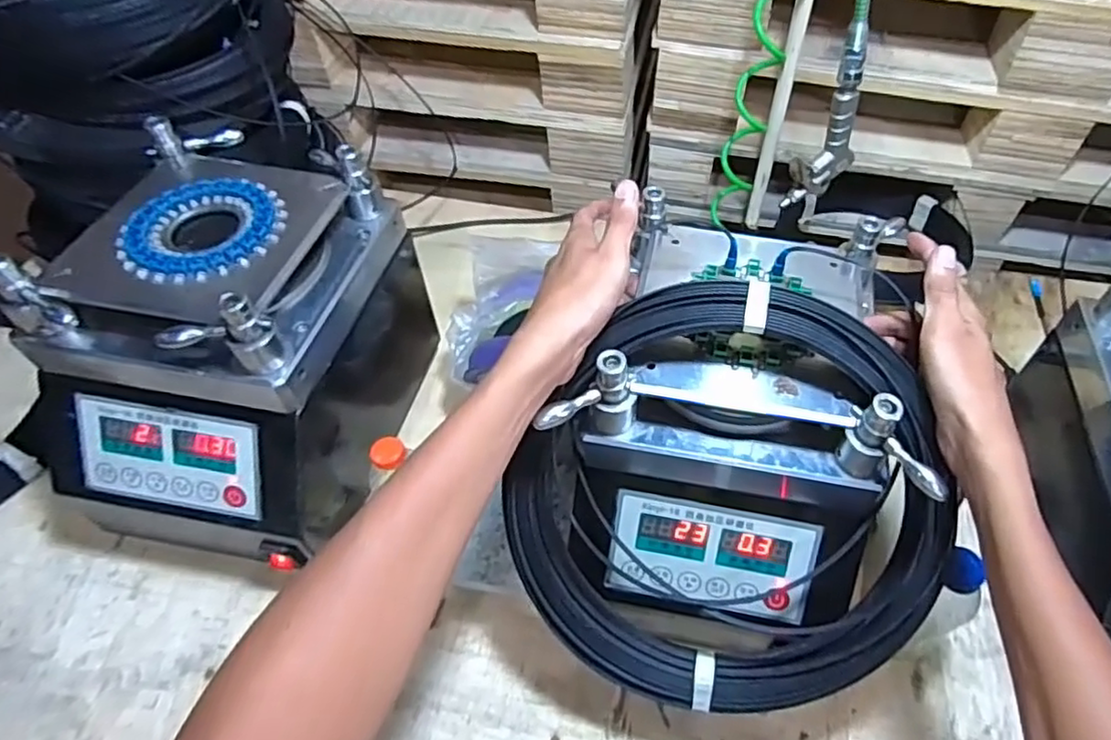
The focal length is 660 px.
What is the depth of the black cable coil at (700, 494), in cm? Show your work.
Endpoints: (501, 500), (958, 502)
True size ≈ 31.4 cm
Apparent size = √((958 - 501)² + (502 - 500)²) = 457 px
Distance from the camera = focal length × true size / apparent size = 660 × 31.4 / 457 = 45.3 cm
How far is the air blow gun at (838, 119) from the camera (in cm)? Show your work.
Endpoints: (865, 21), (794, 204)
True size ≈ 18.8 cm
Apparent size = √((865 - 794)² + (204 - 21)²) = 196 px
Distance from the camera = focal length × true size / apparent size = 660 × 18.8 / 196 = 63.3 cm
